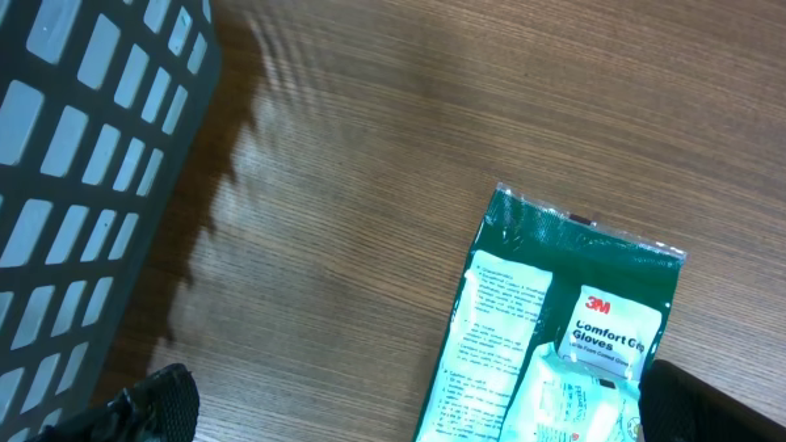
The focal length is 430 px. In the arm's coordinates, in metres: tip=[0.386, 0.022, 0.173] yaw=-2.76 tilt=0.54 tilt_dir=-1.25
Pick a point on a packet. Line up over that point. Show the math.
Packet: pixel (559, 314)
Going straight down, the gripper lands at: (407, 312)
Error right in the image ~ 0.097 m
Error up in the image ~ 0.000 m
Image right, in the arm's axes = (cos(yaw), sin(yaw)) = (cos(-2.76), sin(-2.76)) = (-0.928, -0.372)
Image up, in the arm's axes = (-sin(yaw), cos(yaw)) = (0.372, -0.928)
Move = error right * image right + error up * image up = 0.097 * (-0.928, -0.372) + 0.000 * (0.372, -0.928) = (-0.090, -0.036) m
New position = tip + move = (0.386, 0.022) + (-0.090, -0.036) = (0.296, -0.014) m
Distance to move = sqrt((-0.090)**2 + (-0.036)**2) = 0.097 m
Lined up to begin with (within 0.02 m)? 0.097 >= 0.02, so no
